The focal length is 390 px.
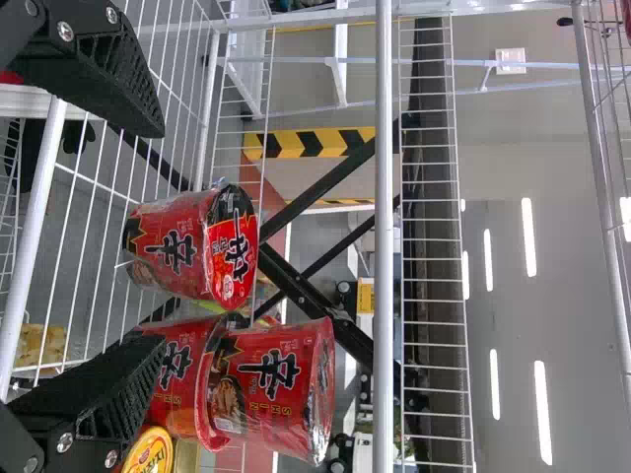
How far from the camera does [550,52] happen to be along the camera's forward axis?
1607mm

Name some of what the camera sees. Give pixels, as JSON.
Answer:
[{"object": "stacked cup", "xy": [271, 385]}]
